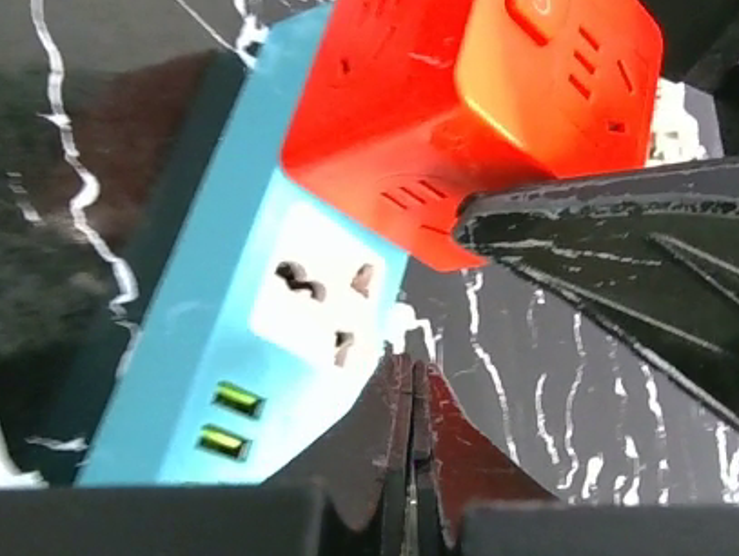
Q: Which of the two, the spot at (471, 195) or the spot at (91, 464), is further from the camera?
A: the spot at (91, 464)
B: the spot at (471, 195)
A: A
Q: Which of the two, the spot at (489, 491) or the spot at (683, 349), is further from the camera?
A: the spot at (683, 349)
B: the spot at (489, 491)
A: A
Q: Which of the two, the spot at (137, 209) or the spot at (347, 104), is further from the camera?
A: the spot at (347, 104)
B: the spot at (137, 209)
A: B
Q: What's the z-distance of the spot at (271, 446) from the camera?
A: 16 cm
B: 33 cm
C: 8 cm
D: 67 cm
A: A
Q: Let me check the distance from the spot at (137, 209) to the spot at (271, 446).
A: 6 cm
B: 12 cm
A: A
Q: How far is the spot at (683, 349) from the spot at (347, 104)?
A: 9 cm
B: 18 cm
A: A
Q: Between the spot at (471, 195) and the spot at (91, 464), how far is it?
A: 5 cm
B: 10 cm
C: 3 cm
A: B
